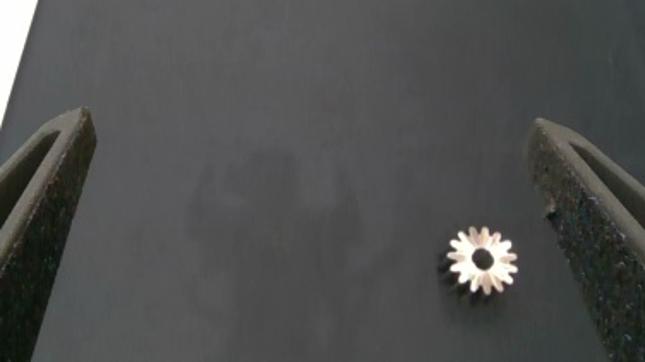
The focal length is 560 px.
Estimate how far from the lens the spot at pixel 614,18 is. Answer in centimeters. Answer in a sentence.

The distance from the camera to the spot at pixel 614,18 is 56.2 centimeters.

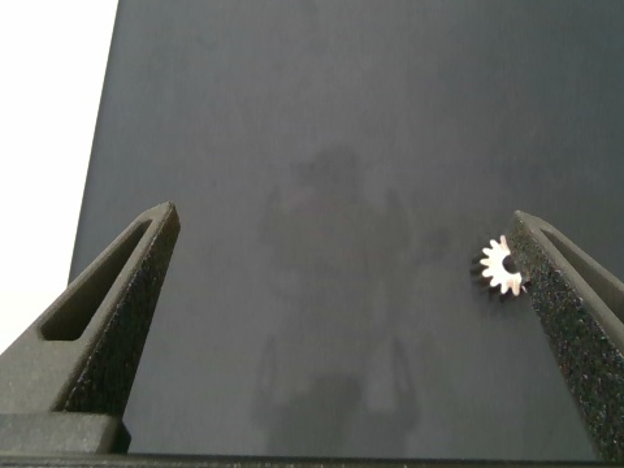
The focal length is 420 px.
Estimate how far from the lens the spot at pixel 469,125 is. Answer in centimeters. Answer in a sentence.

The distance from the camera to the spot at pixel 469,125 is 41.4 centimeters.

